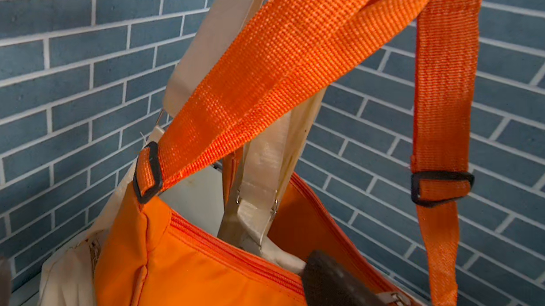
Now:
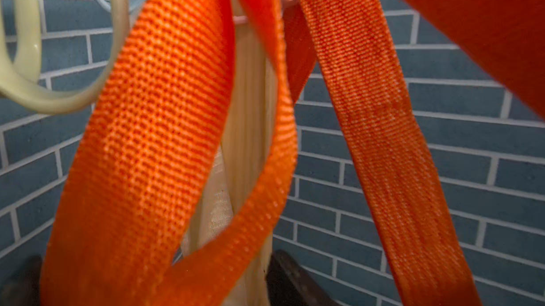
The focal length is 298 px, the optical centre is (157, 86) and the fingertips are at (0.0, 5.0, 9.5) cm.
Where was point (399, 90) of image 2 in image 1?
out of view
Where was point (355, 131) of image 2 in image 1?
[428, 23]
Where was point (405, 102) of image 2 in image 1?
[475, 7]
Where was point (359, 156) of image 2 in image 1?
[424, 42]
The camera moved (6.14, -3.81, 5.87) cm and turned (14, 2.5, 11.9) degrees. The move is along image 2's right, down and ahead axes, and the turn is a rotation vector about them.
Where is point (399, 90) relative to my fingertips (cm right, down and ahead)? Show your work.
Match in image 1: out of view, so can't triangulate
Depth by eye: about 12.0 cm
Right of the camera = (x - centre x) * depth / focal length = (399 - 157) * 12.0 / 298 = 9.7 cm
Down from the camera = (y - centre y) * depth / focal length = (90 - 86) * 12.0 / 298 = 0.2 cm
From the fingertips = (right, down, depth) - fingertips = (9.7, 0.2, 12.0) - (0.0, 5.0, 9.5) = (9.7, -4.8, 2.5) cm
If I closed now, would that point be between the fingertips? no
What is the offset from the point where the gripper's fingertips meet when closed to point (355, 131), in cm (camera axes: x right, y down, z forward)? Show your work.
Match in image 1: (428, 23)
Lens distortion: small, but non-square pixels can throw off triangulation
Depth by eye: about 12.7 cm
Right of the camera = (x - centre x) * depth / focal length = (355 - 157) * 12.7 / 298 = 8.4 cm
Down from the camera = (y - centre y) * depth / focal length = (131 - 86) * 12.7 / 298 = 1.9 cm
From the fingertips = (right, down, depth) - fingertips = (8.4, 1.9, 12.7) - (0.0, 5.0, 9.5) = (8.4, -3.1, 3.2) cm
If I closed now, would that point be between the fingertips? no
